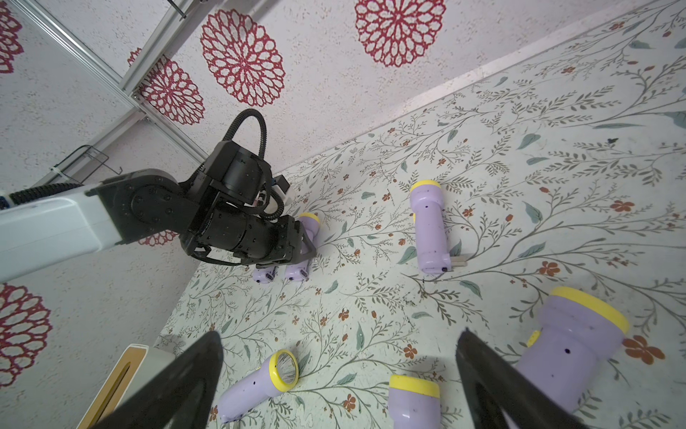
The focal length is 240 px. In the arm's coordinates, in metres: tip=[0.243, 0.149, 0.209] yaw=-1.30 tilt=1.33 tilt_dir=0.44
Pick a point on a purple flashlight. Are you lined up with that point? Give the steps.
Purple flashlight: pixel (301, 271)
Where the gripper would land, going straight down: (472, 422)
Offset right in the picture ≈ -0.206 m
Offset up in the picture ≈ 0.201 m
Picture right, in the arm's axes = (cos(yaw), sin(yaw)) = (cos(-1.30), sin(-1.30)) = (0.267, -0.964)
Picture up, in the arm's axes = (-sin(yaw), cos(yaw)) = (0.964, 0.267)
Move = offset right * picture right + offset up * picture up = -0.206 * (0.267, -0.964) + 0.201 * (0.964, 0.267) = (0.139, 0.252) m
Target = tip + move = (0.243, 0.149) + (0.139, 0.252) = (0.382, 0.401) m
Length of the move = sqrt(0.139^2 + 0.252^2) = 0.288 m
Lined up (within 0.02 m)? 0.288 >= 0.02, so no
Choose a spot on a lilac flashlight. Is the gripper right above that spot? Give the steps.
Lilac flashlight: pixel (272, 380)
Where the gripper would land, going straight down: (472, 422)
Offset right in the picture ≈ -0.210 m
Offset up in the picture ≈ 0.046 m
Picture right, in the arm's axes = (cos(yaw), sin(yaw)) = (cos(-1.30), sin(-1.30)) = (0.267, -0.964)
Picture up, in the arm's axes = (-sin(yaw), cos(yaw)) = (0.964, 0.267)
Move = offset right * picture right + offset up * picture up = -0.210 * (0.267, -0.964) + 0.046 * (0.964, 0.267) = (-0.012, 0.215) m
Target = tip + move = (0.243, 0.149) + (-0.012, 0.215) = (0.231, 0.364) m
Length of the move = sqrt((-0.012)^2 + 0.215^2) = 0.215 m
Lined up (within 0.02 m)? 0.215 >= 0.02, so no
